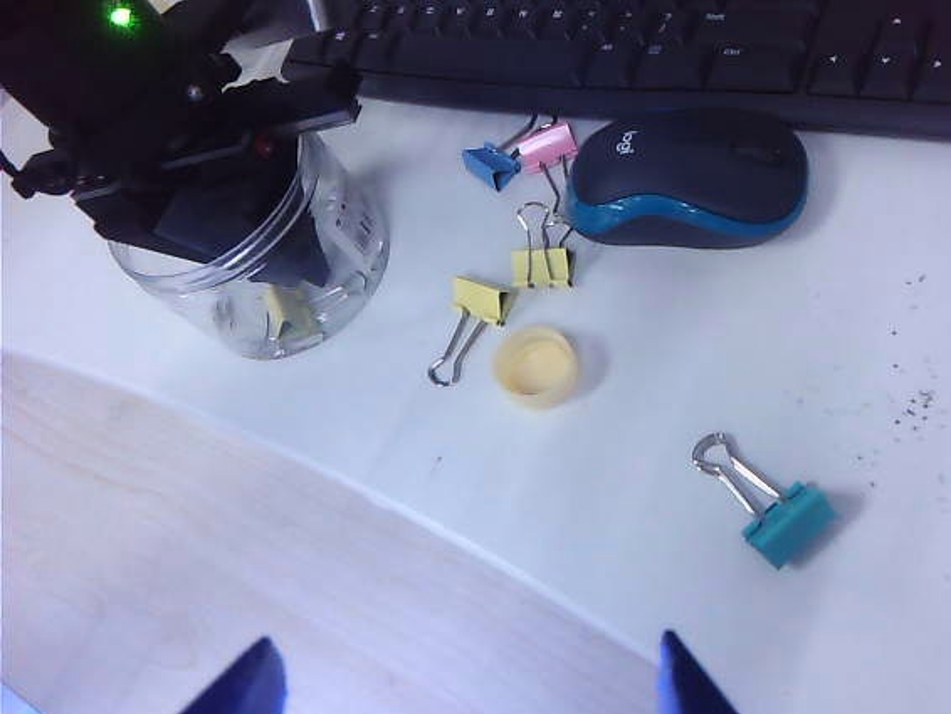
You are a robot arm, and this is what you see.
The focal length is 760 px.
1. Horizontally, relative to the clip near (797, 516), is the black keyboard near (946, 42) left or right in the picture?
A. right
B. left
A. right
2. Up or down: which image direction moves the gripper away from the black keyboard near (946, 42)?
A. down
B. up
A. down
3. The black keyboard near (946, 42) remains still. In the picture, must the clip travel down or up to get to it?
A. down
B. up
B. up
